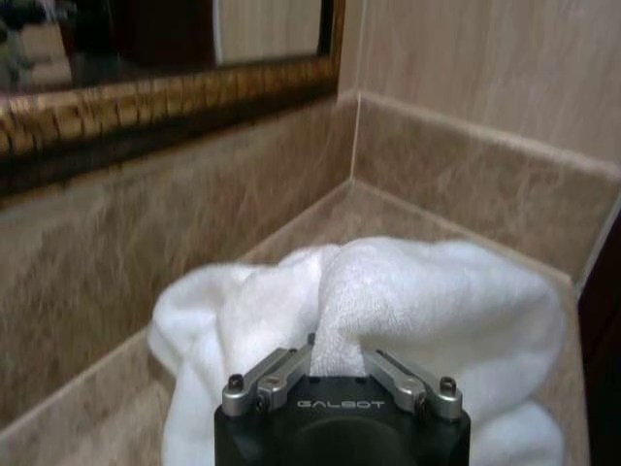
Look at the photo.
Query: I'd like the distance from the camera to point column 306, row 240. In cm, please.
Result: Depth: 44.5 cm.
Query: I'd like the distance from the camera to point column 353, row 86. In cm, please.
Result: Depth: 53.9 cm.
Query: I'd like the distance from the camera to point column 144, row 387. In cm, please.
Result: Depth: 26.4 cm.
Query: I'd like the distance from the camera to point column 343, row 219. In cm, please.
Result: Depth: 49.6 cm.
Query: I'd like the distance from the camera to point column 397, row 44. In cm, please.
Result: Depth: 49.6 cm.
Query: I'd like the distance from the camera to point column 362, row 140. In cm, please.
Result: Depth: 55.9 cm.
